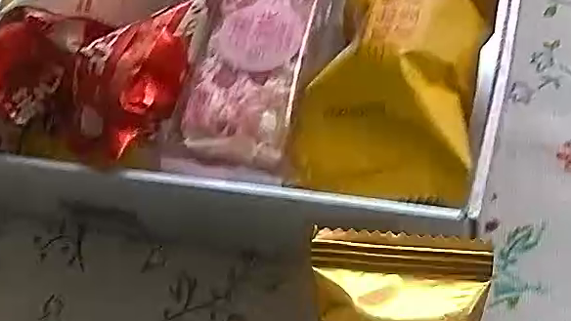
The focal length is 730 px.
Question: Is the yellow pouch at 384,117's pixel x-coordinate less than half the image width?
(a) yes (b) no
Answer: b

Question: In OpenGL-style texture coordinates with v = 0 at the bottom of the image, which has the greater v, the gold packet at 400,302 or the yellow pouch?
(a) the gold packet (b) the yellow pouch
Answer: b

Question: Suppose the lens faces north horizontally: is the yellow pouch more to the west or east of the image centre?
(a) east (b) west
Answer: a

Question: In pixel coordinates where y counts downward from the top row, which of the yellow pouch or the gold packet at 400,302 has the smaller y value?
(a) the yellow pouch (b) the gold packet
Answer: a

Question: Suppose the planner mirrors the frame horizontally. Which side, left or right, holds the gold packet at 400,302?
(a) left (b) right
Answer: a

